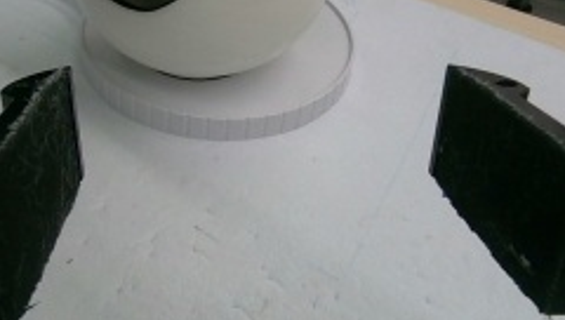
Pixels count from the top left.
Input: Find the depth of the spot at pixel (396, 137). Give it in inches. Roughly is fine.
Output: Along the camera's viewing axis, the spot at pixel (396, 137) is 11 inches out.
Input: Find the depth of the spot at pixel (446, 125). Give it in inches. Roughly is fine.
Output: Along the camera's viewing axis, the spot at pixel (446, 125) is 5 inches out.
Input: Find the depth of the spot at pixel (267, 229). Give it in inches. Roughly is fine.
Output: Along the camera's viewing axis, the spot at pixel (267, 229) is 9 inches out.
